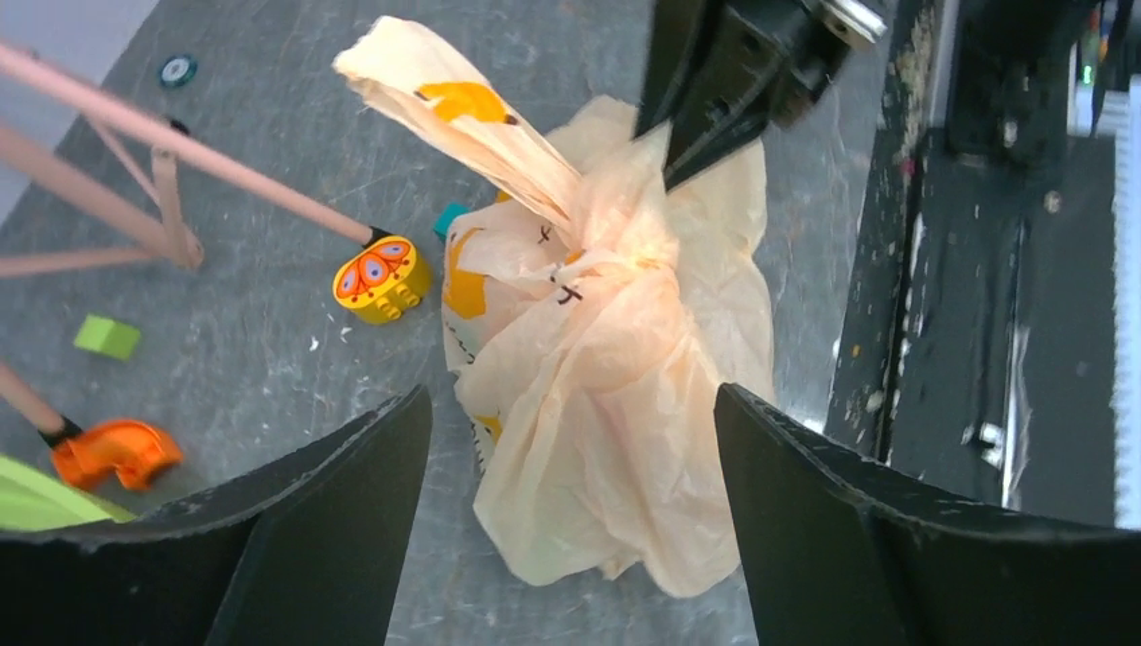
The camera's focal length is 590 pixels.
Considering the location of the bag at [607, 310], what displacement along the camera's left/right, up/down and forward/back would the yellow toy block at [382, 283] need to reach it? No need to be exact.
Right by 14 centimetres, down by 2 centimetres, back by 19 centimetres

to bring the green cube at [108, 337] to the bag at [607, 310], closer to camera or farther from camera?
Closer

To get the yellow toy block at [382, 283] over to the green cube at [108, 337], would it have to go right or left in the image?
Left

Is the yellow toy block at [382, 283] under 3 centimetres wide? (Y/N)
N

